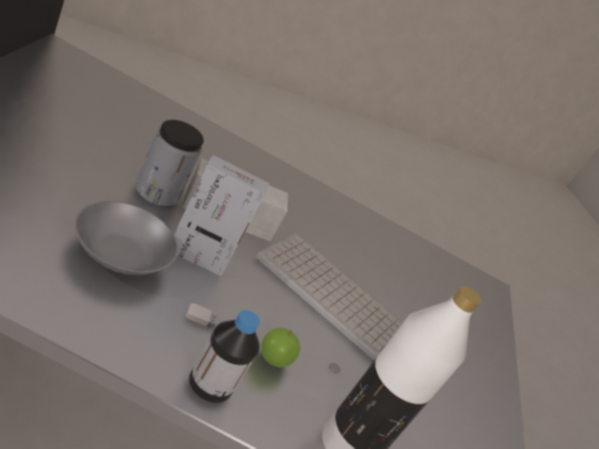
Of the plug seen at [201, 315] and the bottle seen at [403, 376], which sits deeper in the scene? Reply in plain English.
The plug is the farther one.
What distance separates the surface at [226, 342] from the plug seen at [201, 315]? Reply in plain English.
Around 163 millimetres.
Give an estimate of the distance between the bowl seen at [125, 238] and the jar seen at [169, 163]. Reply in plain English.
Best guess: 151 millimetres.
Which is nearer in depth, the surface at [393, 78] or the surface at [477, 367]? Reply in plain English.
The surface at [477, 367], it seems.
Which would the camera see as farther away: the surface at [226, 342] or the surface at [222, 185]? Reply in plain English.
The surface at [222, 185] is farther.
